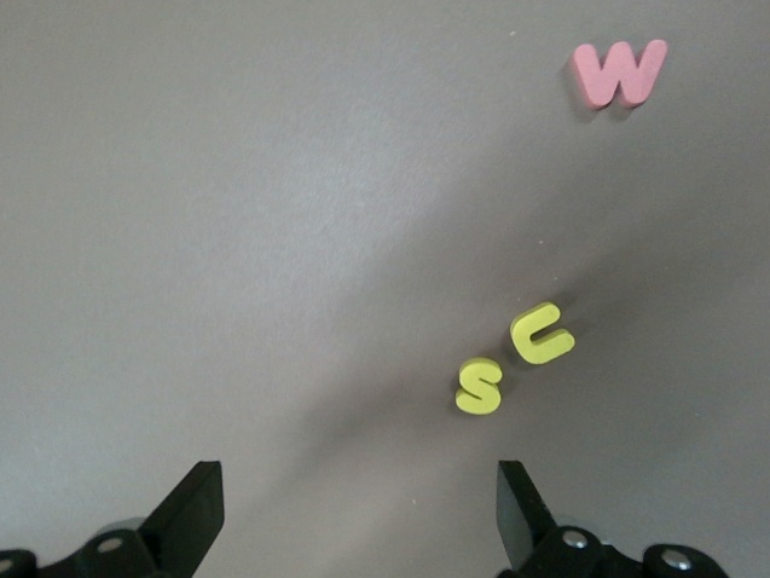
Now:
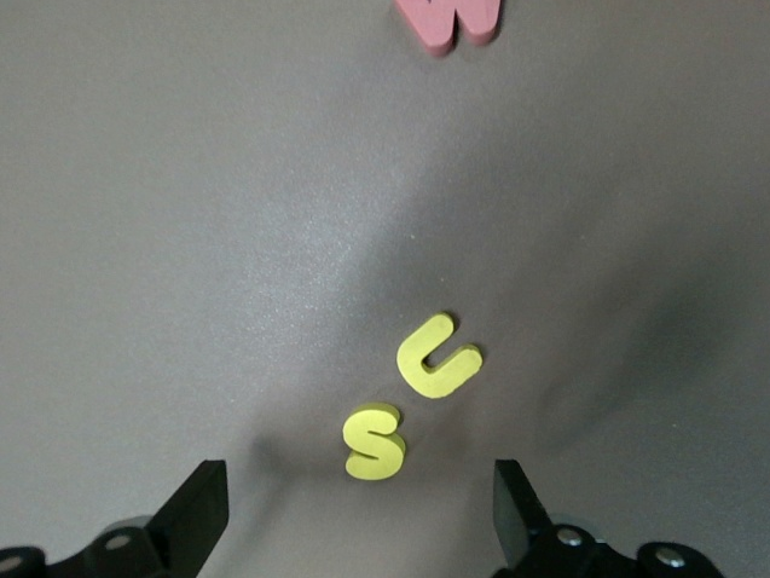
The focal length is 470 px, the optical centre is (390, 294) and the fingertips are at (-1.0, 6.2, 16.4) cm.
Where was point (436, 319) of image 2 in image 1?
[548, 308]
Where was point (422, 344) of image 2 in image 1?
[533, 323]
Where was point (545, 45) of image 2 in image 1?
[677, 119]
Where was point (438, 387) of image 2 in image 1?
[537, 356]
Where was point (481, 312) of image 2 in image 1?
[581, 308]
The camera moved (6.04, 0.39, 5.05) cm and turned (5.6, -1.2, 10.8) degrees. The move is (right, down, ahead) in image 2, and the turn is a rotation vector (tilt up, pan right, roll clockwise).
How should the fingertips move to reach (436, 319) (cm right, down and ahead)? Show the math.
Match in image 1: (548, 308)
Lens distortion: small
With the camera's turn undone = (548, 308) rotated by (-5.6, 1.2, -10.8) degrees = (564, 323)
Parallax in x = 564 - 436 = 128 px
Pixels from centre = 564 - 390 = 174 px
Depth = (focal length * move right - pixels from centre * move ahead) / parallax = (470 * 6.04 - 174 * 5.05) / 128 = (2838.8 - 878.7) / 128 = 1960.1 / 128 = 15.3 cm
Right of the camera = (x - centre x) * depth / focal length = (436 - 390) * 15.3 / 470 = 1.5 cm
Down from the camera = (y - centre y) * depth / focal length = (319 - 294) * 15.3 / 470 = 0.8 cm
Offset = (right, down, depth) - fingertips = (1.5, 0.8, 15.3) - (-1.0, 6.2, 16.4) = (2.5, -5.4, -1.1) cm
Between the fingers? no
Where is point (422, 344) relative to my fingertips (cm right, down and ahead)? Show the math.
Match in image 1: (533, 323)
Lens distortion: small
With the camera's turn undone = (533, 323) rotated by (-5.6, 1.2, -10.8) degrees = (552, 341)
Parallax in x = 552 - 422 = 130 px
Pixels from centre = 552 - 390 = 162 px
Depth = (focal length * move right - pixels from centre * move ahead) / parallax = (470 * 6.04 - 162 * 5.05) / 130 = (2838.8 - 818.1) / 130 = 2020.7 / 130 = 15.5 cm
Right of the camera = (x - centre x) * depth / focal length = (422 - 390) * 15.5 / 470 = 1.1 cm
Down from the camera = (y - centre y) * depth / focal length = (344 - 294) * 15.5 / 470 = 1.6 cm
Offset = (right, down, depth) - fingertips = (1.1, 1.6, 15.5) - (-1.0, 6.2, 16.4) = (2.1, -4.6, -0.9) cm
Between the fingers? no
